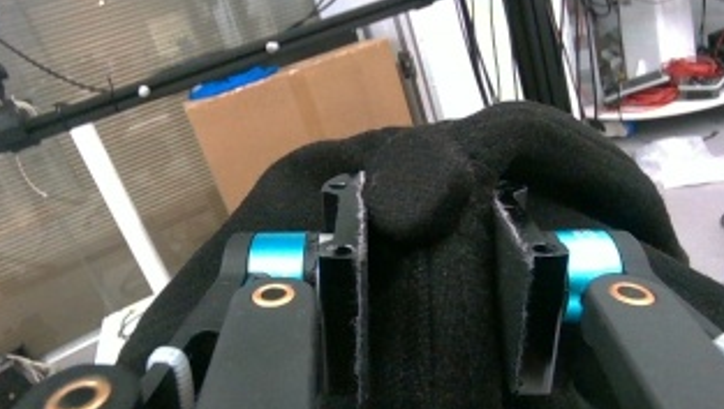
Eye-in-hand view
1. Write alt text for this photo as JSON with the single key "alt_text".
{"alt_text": "A two-jawed gripper in front of dark fabric in a cluttered workspace, with a brown cardboard box behind."}
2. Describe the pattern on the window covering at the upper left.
Thin horizontal lines
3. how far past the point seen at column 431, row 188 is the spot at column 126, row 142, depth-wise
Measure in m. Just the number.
2.11
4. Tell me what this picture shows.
Black gripper jaws with shiny blue parts are positioned around a piece of black fabric, with a cardboard box and cables in the background.
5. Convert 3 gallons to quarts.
12 quarts
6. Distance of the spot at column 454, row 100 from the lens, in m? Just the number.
1.81
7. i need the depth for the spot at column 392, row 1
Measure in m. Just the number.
1.04
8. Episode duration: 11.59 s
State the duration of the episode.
The episode lasts 11.59 s.
